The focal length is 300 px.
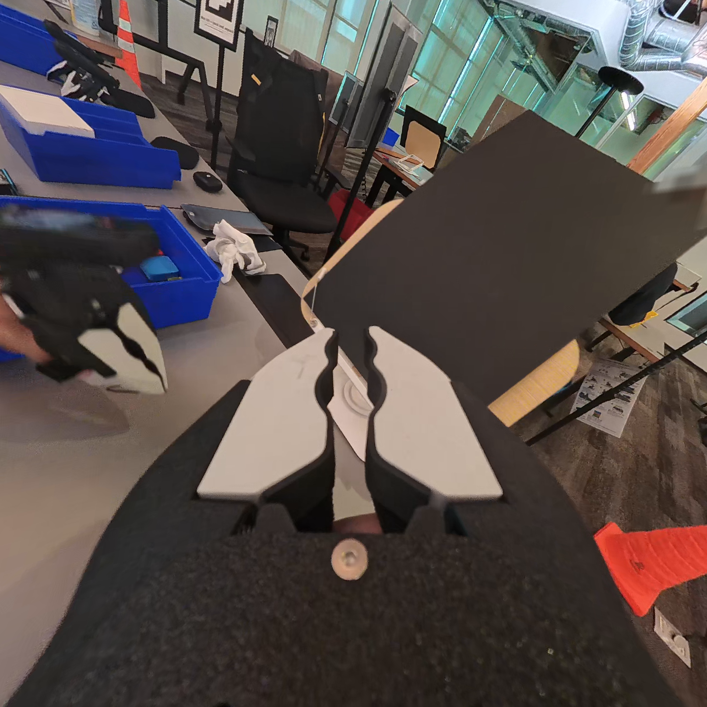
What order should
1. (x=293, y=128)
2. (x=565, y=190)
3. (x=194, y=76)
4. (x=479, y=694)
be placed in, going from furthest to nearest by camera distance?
(x=194, y=76)
(x=293, y=128)
(x=565, y=190)
(x=479, y=694)

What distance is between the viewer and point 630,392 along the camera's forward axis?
1726 millimetres

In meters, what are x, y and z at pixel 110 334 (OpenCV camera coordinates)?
(-0.215, -0.017, 0.263)

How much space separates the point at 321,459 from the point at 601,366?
7.888 feet

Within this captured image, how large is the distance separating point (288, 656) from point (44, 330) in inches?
11.42

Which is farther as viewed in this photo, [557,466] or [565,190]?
[557,466]

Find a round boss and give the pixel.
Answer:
(354,398)

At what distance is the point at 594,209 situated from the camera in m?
0.367

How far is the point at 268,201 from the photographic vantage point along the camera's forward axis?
4.917 ft

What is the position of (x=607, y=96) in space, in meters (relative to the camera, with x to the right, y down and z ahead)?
(2.389, -2.424, 2.795)

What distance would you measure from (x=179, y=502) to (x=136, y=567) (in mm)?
12

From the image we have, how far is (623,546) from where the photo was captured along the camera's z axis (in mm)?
1381

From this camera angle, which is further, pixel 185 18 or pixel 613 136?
pixel 613 136

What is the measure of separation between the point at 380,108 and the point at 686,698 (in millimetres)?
2386

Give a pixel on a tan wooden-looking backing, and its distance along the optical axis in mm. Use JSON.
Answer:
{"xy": [539, 384], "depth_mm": 325}

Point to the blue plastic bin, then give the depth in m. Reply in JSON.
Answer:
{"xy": [183, 291], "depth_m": 0.450}

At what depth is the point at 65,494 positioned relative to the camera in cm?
30.7

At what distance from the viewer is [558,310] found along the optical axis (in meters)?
0.338

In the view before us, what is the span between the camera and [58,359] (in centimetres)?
24.2

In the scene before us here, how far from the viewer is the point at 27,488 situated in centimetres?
29.8
